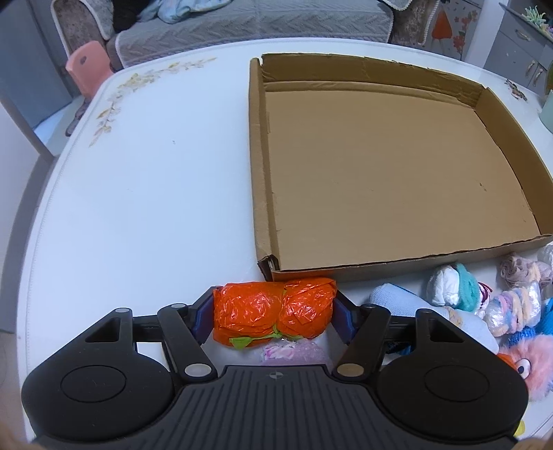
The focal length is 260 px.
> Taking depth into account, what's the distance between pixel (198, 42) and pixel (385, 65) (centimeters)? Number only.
85
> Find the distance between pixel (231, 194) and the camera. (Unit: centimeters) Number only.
20
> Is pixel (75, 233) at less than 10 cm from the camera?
No.
